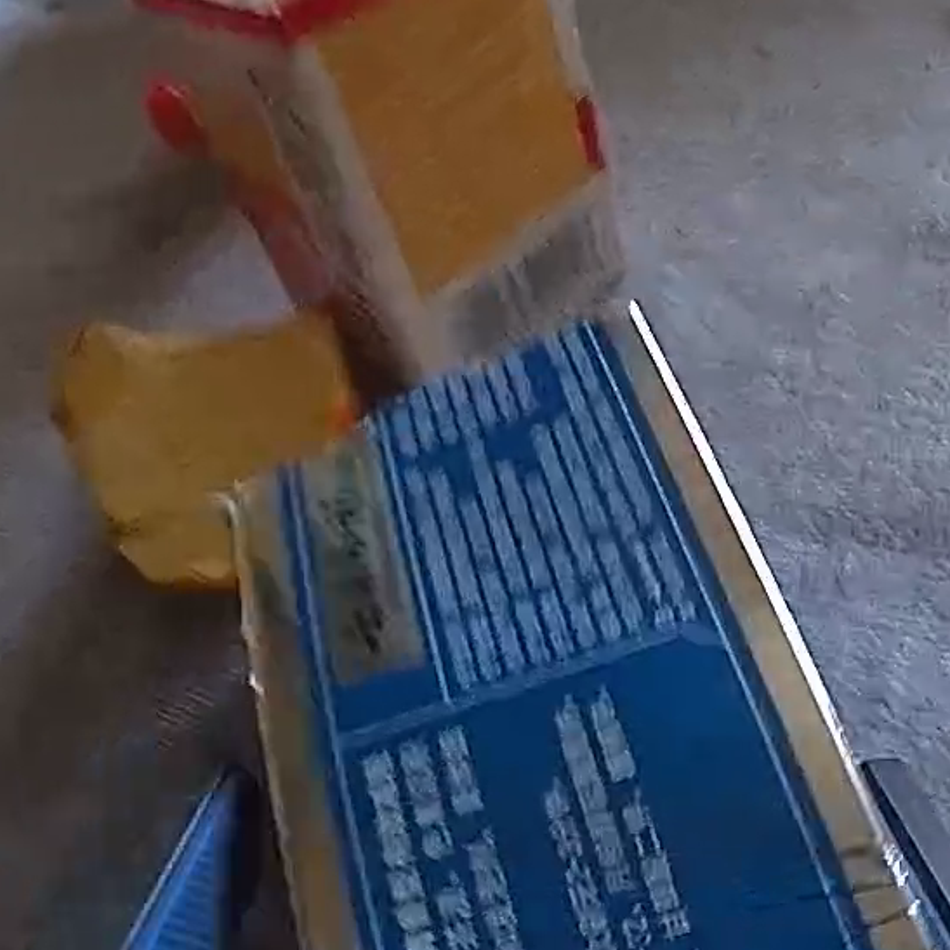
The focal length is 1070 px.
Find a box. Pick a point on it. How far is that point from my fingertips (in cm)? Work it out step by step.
Where the fingertips would meet: pixel (545, 784), depth: about 12.9 cm
Box: pixel (591, 867), depth: about 9.1 cm
Ahead = object depth - fingertip depth = 9.1 - 12.9 = -3.8 cm
Right of the fingertips: about 0.4 cm
Down from the fingertips: about -0.3 cm
Total distance = sqrt(ahead^2 + right^2 + down^2) = sqrt((-3.8)^2 + 0.4^2 + (-0.3)^2) = 3.8 cm
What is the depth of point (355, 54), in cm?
12.9
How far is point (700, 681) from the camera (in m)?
0.10
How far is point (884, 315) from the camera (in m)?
0.17
